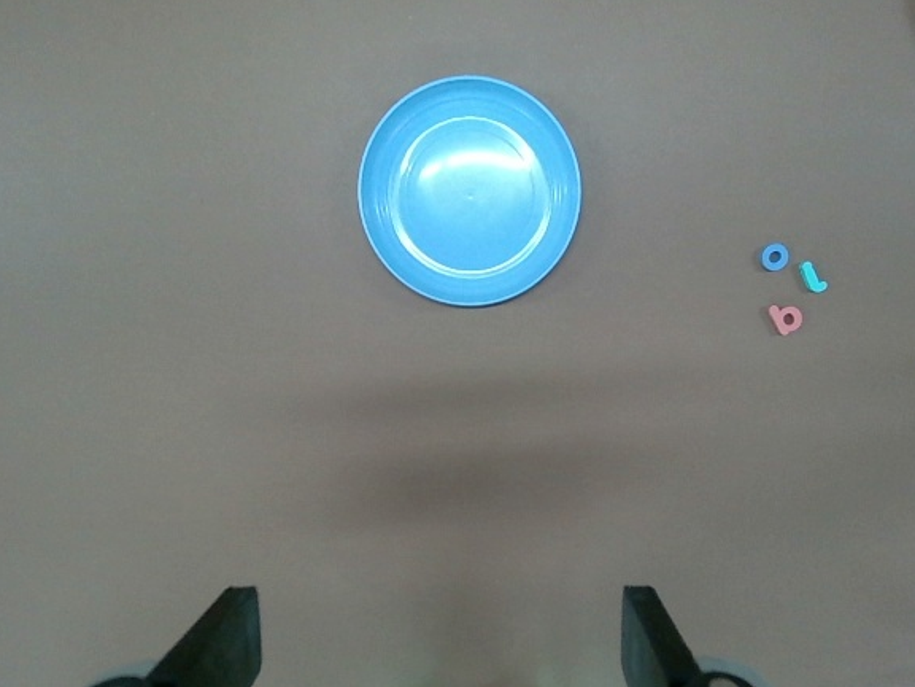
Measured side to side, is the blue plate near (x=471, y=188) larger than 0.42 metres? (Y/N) N
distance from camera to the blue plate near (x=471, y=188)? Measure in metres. Somewhere near 0.563 metres.
